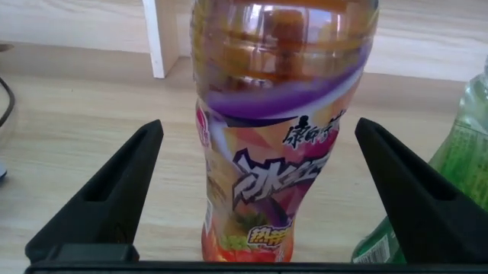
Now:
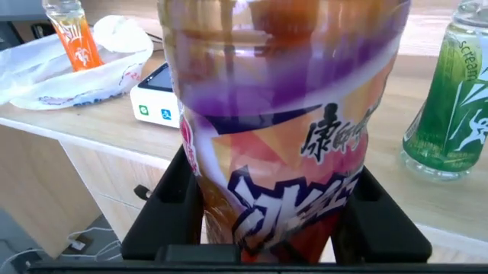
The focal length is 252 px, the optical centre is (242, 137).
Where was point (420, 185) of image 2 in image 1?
out of view
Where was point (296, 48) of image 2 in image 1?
moved
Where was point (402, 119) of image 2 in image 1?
[334, 191]
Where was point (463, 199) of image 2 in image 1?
out of view
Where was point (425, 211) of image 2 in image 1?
out of view
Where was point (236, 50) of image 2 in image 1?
moved
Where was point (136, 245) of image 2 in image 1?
on the gripper
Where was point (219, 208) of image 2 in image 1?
on the gripper
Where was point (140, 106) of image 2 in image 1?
out of view
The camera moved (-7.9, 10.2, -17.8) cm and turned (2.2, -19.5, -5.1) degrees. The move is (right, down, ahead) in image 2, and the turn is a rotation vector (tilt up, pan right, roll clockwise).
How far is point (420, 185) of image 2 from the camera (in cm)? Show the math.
Same point in image 1: out of view, so can't triangulate
Estimated depth ≈ 27.9 cm
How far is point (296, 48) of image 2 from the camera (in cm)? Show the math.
Same point in image 1: it moved, so can't triangulate
Estimated depth ≈ 5.2 cm
